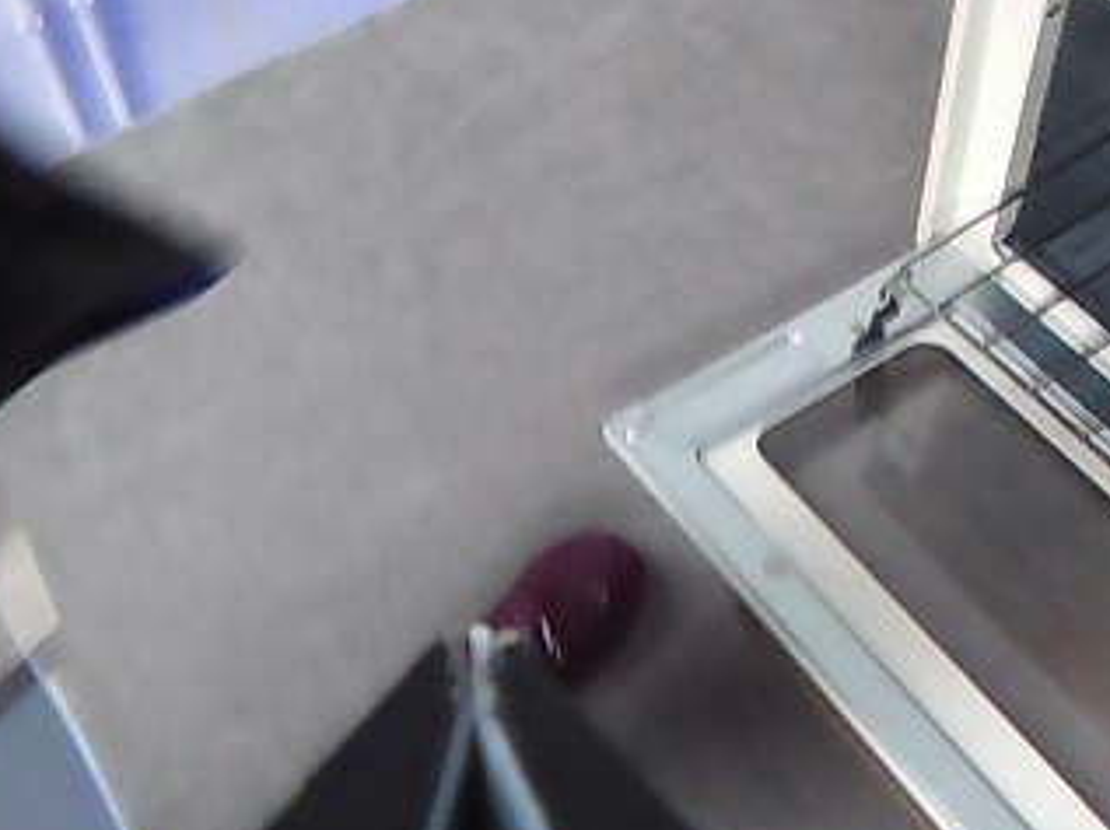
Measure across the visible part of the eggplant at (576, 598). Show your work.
Real span ≈ 4.4 cm
Opposite edges: (532, 562), (626, 640)
Span in pixels = √((626 − 532)² + (640 − 562)²) = 122 px
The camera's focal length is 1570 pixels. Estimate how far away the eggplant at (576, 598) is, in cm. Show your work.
Distance from the camera = focal length × real span ÷ span in pixels = 1570 × 4.4 ÷ 122 = 56.6 cm
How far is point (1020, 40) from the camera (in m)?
0.517
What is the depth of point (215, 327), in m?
0.680
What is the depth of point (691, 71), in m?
0.740
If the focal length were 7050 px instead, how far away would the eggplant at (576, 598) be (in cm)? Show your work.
Distance from the camera = focal length × real span ÷ span in pixels = 7050 × 4.4 ÷ 122 = 254.3 cm
